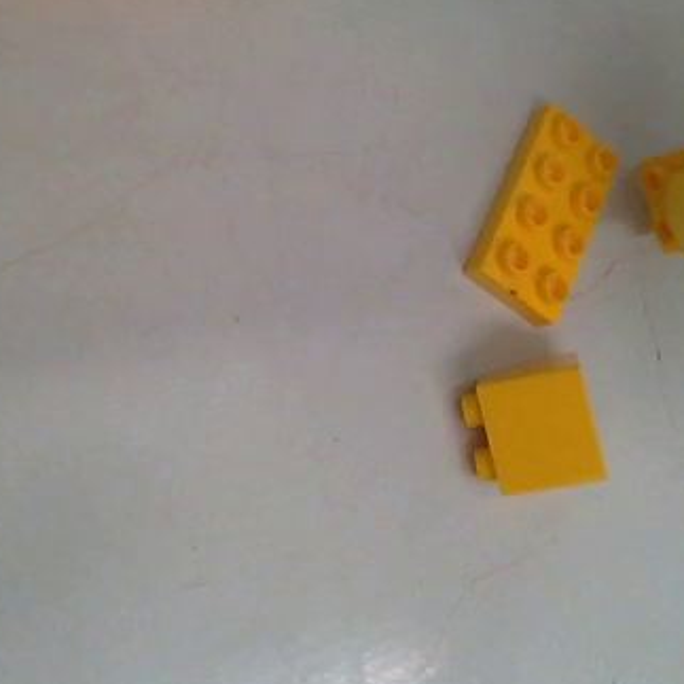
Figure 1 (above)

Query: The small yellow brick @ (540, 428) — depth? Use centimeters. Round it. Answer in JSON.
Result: {"value_cm": 23}
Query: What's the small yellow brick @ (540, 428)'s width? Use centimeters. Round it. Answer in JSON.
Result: {"value_cm": 4}
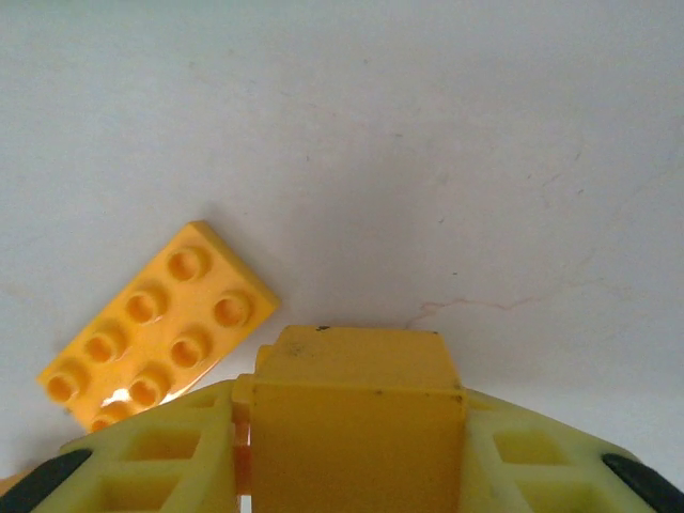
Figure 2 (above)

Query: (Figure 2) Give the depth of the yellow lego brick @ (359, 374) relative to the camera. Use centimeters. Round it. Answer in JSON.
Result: {"value_cm": 8}
